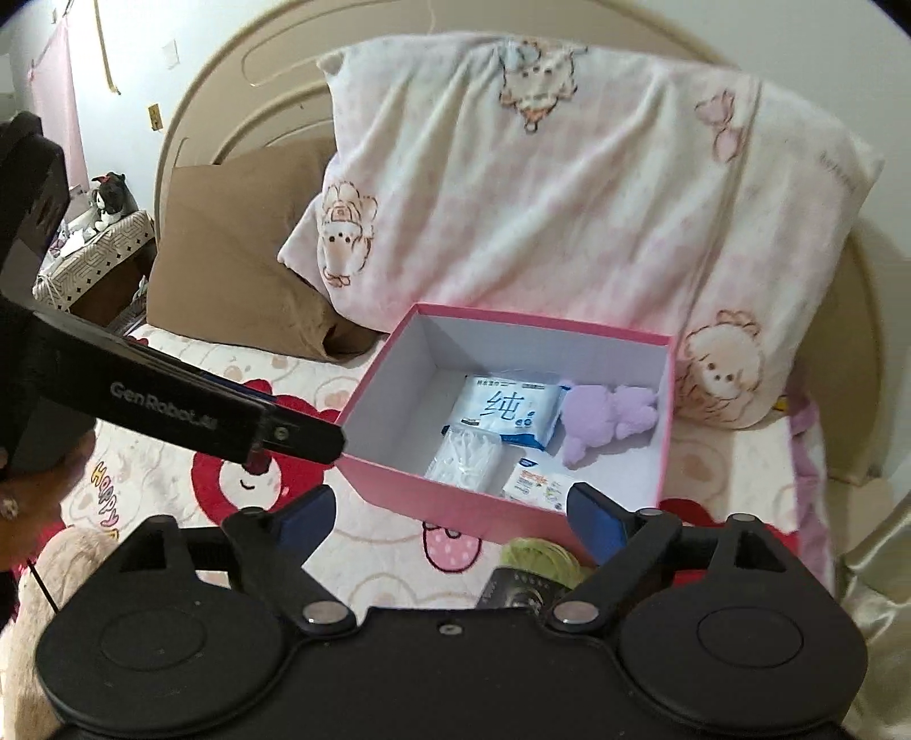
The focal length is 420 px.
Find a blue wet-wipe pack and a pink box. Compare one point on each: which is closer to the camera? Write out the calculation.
Blue wet-wipe pack: at (503, 410), depth ~ 45.9 cm
Pink box: at (399, 490), depth ~ 36.5 cm
Comparison: 36.5 < 45.9
Closer: pink box
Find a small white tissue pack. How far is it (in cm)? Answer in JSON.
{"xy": [535, 484], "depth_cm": 39.5}
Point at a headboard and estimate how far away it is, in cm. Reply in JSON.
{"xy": [239, 73], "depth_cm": 54.2}
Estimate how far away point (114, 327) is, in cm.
82.4
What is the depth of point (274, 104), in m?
0.57
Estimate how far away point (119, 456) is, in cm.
53.2
